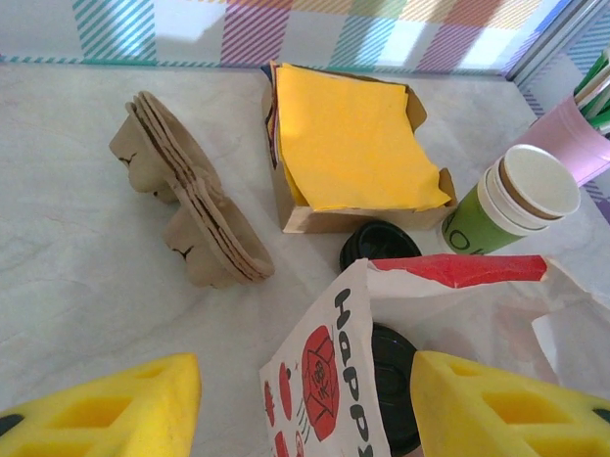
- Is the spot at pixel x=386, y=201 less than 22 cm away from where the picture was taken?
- nope
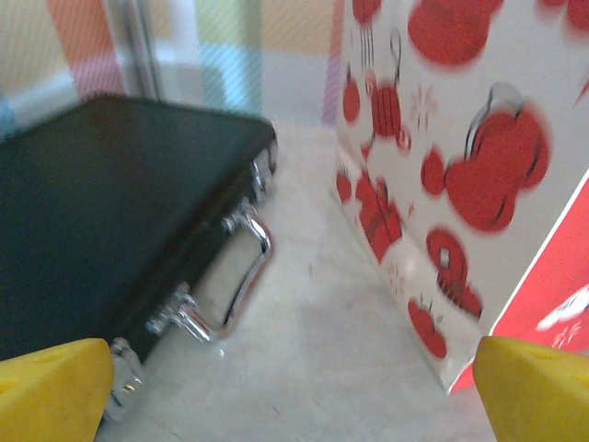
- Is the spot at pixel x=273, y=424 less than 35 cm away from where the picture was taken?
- yep
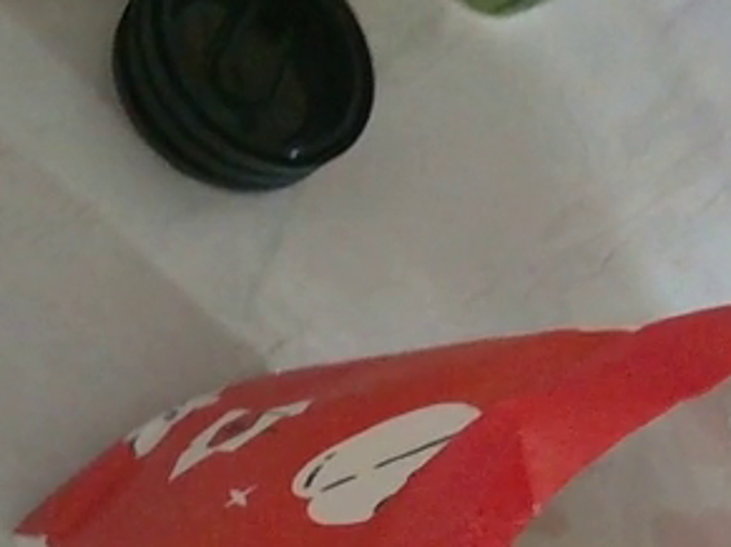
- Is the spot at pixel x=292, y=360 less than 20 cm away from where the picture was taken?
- nope
